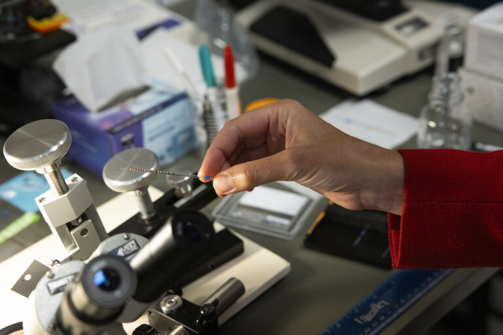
What's the depth of the spot at pixel (502, 85) in this frame?
Answer: Its depth is about 44.7 inches.
Next, the distance between the white tissue @ (102, 66) and the tissue box @ (130, 127).
Answer: Approximately 4.2 inches.
Estimate depth: the tissue box @ (130, 127).
Answer: It's 42.5 inches away.
